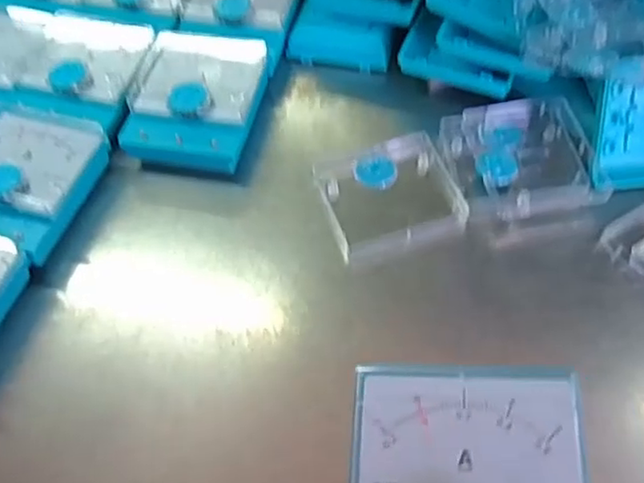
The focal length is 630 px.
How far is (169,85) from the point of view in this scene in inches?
20.55

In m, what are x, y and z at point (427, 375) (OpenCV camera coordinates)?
(0.049, 0.062, 0.292)

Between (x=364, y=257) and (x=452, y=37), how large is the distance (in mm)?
198

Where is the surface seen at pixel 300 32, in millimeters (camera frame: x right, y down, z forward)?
(-19, -191, 573)

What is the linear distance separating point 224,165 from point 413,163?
152 mm

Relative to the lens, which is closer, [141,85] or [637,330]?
[637,330]

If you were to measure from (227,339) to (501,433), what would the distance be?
0.21 meters

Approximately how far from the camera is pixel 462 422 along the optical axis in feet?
0.92

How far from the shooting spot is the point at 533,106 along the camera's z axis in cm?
51.9

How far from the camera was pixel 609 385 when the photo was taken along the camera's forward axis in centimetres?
41.8

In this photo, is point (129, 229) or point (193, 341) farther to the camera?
point (129, 229)

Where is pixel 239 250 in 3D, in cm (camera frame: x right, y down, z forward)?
(-6.3, 0.7, 47.6)

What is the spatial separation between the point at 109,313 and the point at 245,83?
21.1 centimetres

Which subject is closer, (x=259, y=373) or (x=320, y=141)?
(x=259, y=373)

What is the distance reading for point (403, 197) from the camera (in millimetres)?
501

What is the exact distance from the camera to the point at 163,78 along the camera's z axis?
52.3cm

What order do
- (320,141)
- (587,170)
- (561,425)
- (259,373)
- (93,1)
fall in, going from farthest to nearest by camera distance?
(93,1) > (320,141) > (587,170) > (259,373) > (561,425)

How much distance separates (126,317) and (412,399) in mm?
237

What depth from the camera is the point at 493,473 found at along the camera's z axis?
269 mm

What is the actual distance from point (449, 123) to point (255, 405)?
27.5 cm

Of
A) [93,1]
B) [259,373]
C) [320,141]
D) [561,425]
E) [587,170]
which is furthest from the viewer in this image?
[93,1]

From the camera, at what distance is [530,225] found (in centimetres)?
49.5

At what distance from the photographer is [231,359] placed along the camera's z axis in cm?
42.7
